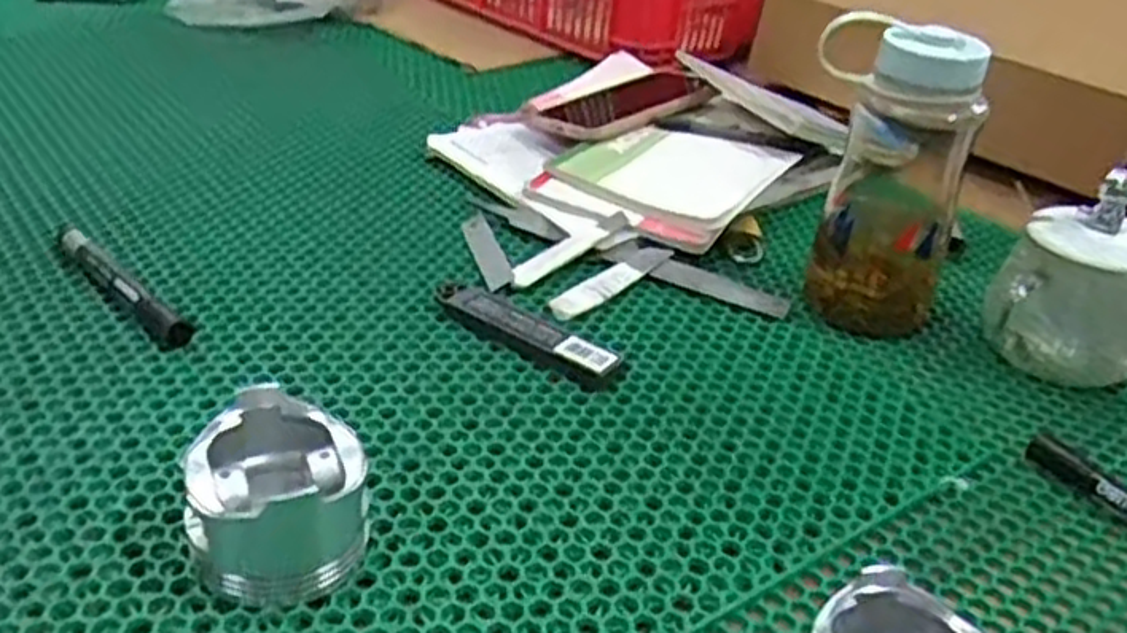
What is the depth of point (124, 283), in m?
0.567
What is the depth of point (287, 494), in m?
0.382
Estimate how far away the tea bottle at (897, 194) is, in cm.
60.2
